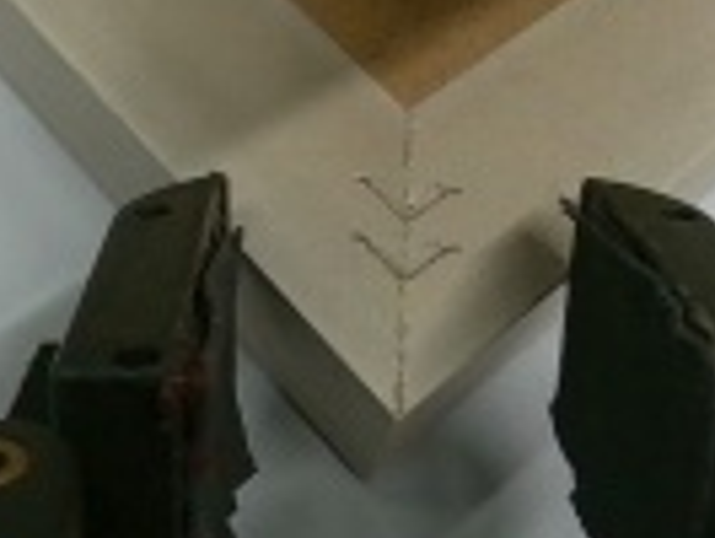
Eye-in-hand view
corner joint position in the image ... (400, 223)
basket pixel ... Basket not visible.
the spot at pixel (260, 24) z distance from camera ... 4 inches.
